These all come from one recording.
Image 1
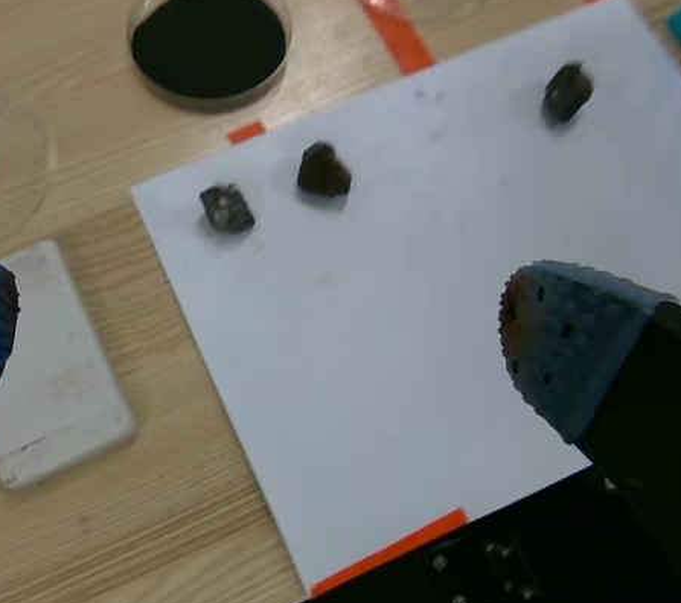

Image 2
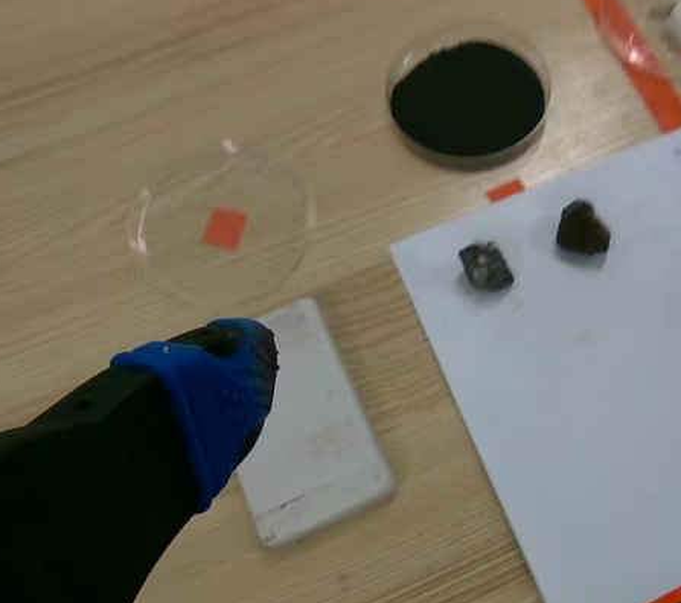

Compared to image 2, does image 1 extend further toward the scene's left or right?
Right
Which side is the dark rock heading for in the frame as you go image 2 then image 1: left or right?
Left
